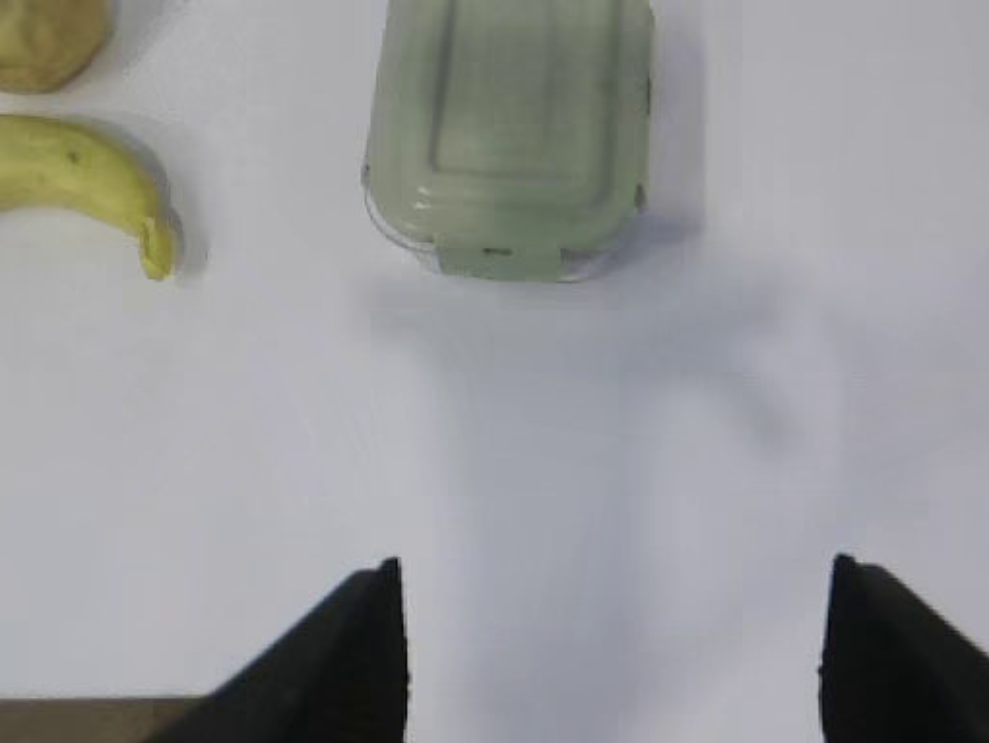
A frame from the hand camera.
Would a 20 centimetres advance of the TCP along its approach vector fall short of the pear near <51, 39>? yes
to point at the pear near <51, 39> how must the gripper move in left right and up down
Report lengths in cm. left by 22.6 centimetres and up by 5.6 centimetres
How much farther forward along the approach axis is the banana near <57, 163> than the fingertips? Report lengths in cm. 29.1 centimetres
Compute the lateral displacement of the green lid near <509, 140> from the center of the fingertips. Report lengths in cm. left by 3.4 centimetres
